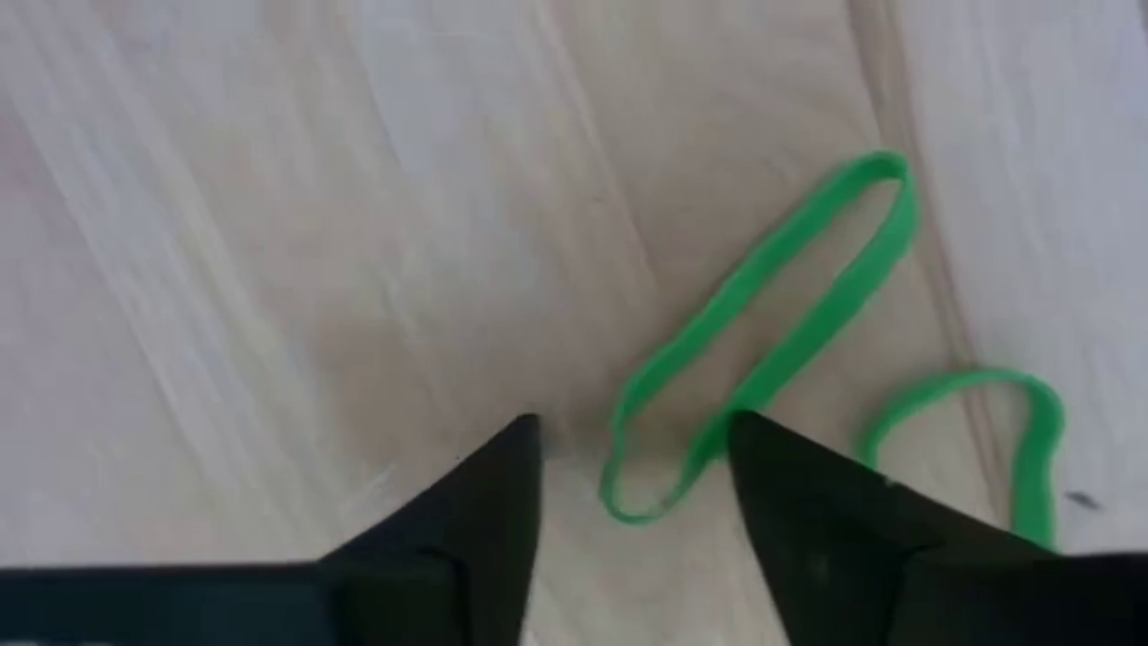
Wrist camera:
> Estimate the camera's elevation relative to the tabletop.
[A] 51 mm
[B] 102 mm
B
